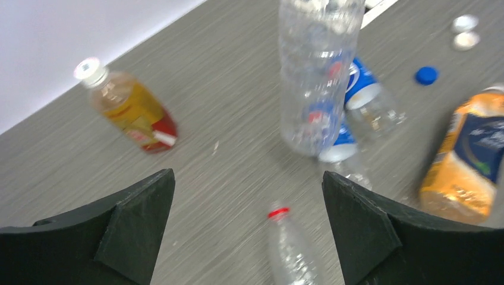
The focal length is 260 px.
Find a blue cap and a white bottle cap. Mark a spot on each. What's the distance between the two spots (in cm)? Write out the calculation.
Blue cap: at (425, 76), depth ≈ 41.4 cm
White bottle cap: at (464, 23), depth ≈ 44.6 cm
Offset across the image ≈ 13.6 cm
Depth offset = 44.6 - 41.4 = 3.2 cm
Straight-line distance = sqrt(offset across the image^2 + depth offset^2) = sqrt(13.6^2 + 3.2^2) = 14.0 cm
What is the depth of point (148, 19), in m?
0.570
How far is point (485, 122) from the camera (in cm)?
33.9
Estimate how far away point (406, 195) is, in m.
0.357
